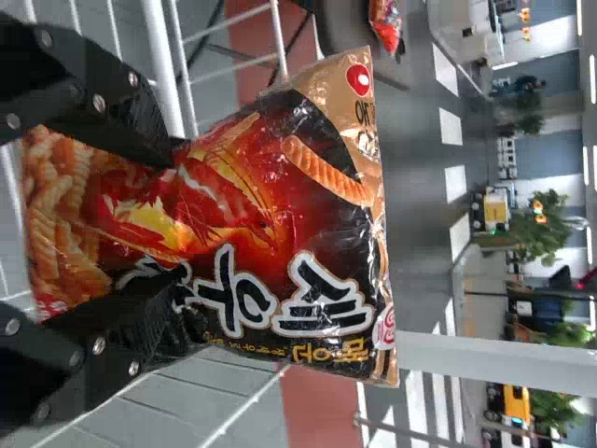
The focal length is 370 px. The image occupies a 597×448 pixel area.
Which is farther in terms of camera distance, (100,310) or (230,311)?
(230,311)

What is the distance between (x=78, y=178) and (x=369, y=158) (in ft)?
0.42

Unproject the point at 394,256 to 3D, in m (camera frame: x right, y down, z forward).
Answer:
(0.924, 0.348, 3.724)

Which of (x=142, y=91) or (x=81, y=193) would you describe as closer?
(x=142, y=91)

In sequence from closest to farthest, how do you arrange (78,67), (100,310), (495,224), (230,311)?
(78,67), (100,310), (230,311), (495,224)

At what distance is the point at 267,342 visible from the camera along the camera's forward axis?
16.0cm

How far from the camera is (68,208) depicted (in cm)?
16.2

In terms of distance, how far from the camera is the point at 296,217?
14.4 cm

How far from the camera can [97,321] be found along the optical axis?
12.6 cm

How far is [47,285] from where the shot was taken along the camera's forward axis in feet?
0.54

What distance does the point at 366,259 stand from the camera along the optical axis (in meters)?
0.15

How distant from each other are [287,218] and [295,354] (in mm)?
60

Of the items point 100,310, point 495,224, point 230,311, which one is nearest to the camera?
point 100,310

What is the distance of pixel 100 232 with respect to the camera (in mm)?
160

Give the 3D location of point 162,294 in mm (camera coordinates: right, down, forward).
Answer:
(-57, 30, 149)

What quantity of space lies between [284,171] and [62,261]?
11.1cm

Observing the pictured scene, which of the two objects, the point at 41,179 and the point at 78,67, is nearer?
the point at 78,67

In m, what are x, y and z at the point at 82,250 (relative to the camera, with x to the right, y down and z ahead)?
(-0.100, 0.013, 0.166)

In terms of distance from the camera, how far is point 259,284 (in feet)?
0.50

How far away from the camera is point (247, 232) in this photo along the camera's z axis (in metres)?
0.15

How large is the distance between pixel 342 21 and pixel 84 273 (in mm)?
984

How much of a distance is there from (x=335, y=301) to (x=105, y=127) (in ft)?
0.35

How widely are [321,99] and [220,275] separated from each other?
0.272 ft
